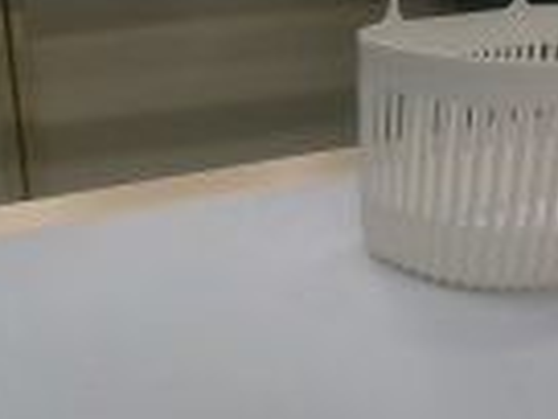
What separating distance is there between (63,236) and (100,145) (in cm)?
118.8

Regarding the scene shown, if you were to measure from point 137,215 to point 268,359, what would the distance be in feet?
0.511

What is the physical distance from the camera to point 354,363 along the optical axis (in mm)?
333

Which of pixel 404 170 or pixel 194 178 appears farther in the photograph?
pixel 194 178

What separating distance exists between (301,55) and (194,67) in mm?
212

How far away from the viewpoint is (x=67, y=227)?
0.452 m

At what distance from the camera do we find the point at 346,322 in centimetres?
36.3

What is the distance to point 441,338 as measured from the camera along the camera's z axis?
0.351 m

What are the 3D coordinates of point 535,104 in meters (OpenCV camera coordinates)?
(0.100, -0.041, 0.354)

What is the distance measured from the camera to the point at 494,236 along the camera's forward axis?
0.380 m

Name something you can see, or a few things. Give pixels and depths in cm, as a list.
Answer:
- white basket (531, 145): 36.1 cm

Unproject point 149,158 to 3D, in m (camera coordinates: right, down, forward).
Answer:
(-0.241, -0.094, 1.658)

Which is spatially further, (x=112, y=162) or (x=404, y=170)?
(x=112, y=162)

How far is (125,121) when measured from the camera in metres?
1.609

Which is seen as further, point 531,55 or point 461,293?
point 531,55

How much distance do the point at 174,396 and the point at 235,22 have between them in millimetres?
1379

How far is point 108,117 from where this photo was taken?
1.594 m

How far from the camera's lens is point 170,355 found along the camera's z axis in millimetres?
338
